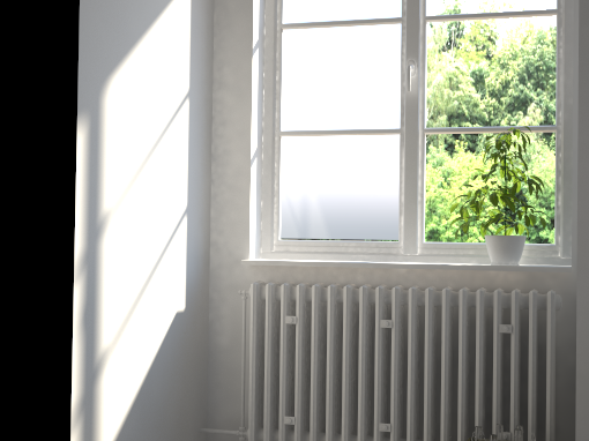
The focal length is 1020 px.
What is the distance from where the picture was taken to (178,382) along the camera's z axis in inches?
157

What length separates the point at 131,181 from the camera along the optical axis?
11.7 ft

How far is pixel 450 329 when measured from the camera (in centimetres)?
393

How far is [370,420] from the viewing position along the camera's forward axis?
4054mm

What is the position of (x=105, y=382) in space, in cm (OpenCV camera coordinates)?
(-63, 54, 340)

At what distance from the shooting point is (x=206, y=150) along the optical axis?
13.9ft

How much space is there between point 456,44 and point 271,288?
8851 millimetres

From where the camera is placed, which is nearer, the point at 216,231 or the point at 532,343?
the point at 532,343

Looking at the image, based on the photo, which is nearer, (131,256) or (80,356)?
(80,356)

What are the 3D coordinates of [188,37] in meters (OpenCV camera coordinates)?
(-0.42, -0.73, 4.06)

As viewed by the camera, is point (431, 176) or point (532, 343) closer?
point (532, 343)

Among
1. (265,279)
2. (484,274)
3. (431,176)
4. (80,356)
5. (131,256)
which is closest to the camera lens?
(80,356)

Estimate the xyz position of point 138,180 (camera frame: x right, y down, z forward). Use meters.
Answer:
(-0.56, -0.14, 3.63)

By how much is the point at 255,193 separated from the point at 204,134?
0.33 m

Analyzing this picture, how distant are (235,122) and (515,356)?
4.87 feet

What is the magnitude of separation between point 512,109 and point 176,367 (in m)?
9.18

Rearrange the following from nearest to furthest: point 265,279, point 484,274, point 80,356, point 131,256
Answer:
point 80,356, point 131,256, point 484,274, point 265,279

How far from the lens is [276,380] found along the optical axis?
163 inches

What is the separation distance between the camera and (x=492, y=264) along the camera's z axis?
3944 mm

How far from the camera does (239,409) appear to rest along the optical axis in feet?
13.9

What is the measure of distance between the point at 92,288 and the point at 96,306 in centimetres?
7

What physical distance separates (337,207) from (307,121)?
391 mm

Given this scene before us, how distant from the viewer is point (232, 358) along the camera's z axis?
14.0 ft
